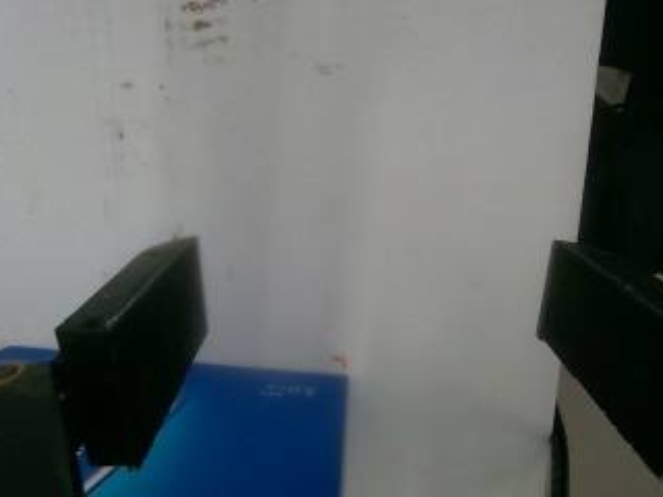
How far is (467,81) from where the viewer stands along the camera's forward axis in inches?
10.68

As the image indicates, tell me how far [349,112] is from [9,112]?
0.222 m

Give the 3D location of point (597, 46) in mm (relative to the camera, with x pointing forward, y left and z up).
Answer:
(265, -157, 119)

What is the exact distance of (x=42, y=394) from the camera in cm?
6.2

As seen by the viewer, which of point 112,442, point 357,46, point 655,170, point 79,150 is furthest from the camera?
point 655,170

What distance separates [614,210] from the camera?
36.6 centimetres

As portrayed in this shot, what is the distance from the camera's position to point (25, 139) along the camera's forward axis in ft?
0.961

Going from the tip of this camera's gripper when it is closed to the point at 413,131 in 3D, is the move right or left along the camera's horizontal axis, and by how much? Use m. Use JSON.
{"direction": "right", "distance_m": 0.042}

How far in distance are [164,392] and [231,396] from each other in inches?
7.68

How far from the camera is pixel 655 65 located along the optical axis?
385mm

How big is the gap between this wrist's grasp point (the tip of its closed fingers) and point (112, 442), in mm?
65

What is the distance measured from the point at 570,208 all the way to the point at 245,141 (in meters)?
0.208

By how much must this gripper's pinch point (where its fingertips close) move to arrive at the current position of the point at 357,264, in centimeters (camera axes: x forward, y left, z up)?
(17.9, -0.8, -0.2)

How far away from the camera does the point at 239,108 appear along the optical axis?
0.281 meters

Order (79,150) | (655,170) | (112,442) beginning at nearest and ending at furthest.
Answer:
1. (112,442)
2. (79,150)
3. (655,170)

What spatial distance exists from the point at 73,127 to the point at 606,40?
0.432m

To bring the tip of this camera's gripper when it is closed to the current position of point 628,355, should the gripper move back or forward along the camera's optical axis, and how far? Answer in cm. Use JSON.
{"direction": "back", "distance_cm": 3.6}

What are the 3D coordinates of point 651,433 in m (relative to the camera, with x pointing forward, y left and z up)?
(0.073, -0.052, -0.030)

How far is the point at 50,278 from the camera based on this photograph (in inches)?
12.09

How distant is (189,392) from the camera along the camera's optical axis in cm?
27.1

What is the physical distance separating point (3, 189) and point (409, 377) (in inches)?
11.88

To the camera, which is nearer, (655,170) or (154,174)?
(154,174)

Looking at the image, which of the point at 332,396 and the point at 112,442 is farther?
the point at 332,396

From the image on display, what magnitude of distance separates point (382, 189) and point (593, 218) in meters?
0.207

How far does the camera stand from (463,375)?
301 mm

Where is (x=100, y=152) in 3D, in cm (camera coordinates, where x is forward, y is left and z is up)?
(29.1, 15.1, 6.3)

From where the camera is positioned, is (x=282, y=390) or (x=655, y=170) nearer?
(x=282, y=390)
